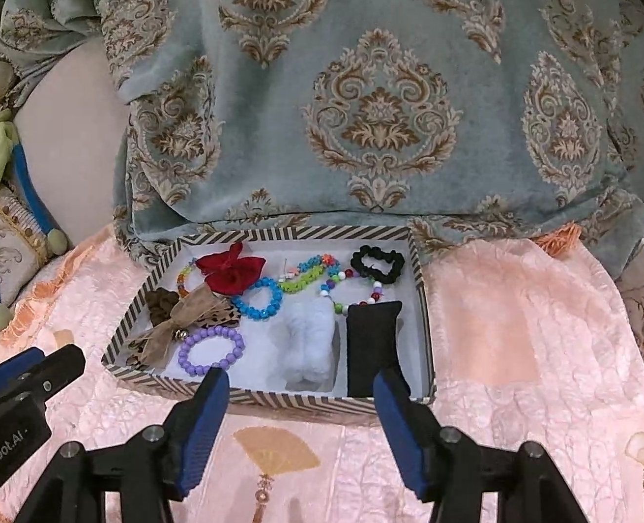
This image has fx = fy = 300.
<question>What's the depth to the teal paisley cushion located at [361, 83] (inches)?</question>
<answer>around 14.1 in</answer>
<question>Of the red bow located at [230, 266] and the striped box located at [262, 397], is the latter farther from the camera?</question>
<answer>no</answer>
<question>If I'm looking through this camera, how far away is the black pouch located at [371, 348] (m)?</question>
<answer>around 0.244 m</answer>
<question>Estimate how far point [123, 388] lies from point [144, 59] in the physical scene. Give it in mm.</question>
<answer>around 486 mm</answer>
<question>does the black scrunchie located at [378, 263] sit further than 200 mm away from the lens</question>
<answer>yes</answer>
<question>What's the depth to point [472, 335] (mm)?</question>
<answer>around 270 mm</answer>
